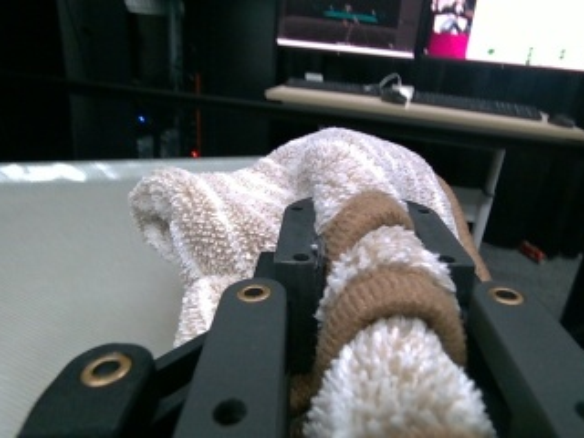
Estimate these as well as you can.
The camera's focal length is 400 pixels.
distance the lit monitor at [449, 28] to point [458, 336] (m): 1.64
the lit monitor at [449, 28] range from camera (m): 1.42
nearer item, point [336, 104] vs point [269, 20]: point [336, 104]
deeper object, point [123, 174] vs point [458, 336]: point [123, 174]
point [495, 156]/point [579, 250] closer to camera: point [495, 156]
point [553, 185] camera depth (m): 1.76
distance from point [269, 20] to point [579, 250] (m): 1.82
